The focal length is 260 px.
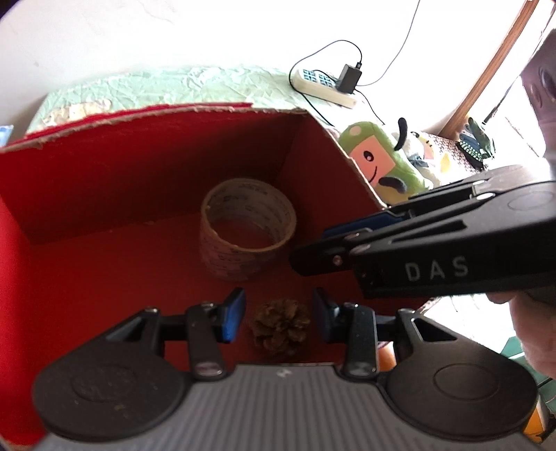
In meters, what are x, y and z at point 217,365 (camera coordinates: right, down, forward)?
(-0.019, 0.037, 0.061)

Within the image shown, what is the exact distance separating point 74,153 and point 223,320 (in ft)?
0.536

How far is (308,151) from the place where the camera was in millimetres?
222

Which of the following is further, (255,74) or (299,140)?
(255,74)

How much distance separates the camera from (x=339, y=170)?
0.196 metres

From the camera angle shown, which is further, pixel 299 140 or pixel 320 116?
pixel 320 116

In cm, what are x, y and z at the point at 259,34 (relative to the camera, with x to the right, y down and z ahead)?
(-6.0, -45.0, 46.7)

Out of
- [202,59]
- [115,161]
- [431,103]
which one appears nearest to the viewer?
[115,161]

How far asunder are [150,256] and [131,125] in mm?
122

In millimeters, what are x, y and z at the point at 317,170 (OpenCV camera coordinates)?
(28, -51, 218)

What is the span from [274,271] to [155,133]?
0.162 m

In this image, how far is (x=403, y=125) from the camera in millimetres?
245

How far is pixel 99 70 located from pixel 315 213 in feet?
1.758

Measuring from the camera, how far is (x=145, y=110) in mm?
149

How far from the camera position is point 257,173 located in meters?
0.254

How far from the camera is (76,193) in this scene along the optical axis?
0.160 m

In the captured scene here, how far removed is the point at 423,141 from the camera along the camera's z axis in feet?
1.218

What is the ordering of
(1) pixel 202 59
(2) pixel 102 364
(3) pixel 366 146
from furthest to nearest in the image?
1. (1) pixel 202 59
2. (3) pixel 366 146
3. (2) pixel 102 364

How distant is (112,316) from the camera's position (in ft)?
0.568

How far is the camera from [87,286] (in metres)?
0.176

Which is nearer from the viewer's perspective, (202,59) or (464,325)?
(464,325)

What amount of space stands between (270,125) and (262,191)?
0.062 m

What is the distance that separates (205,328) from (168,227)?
0.184 meters
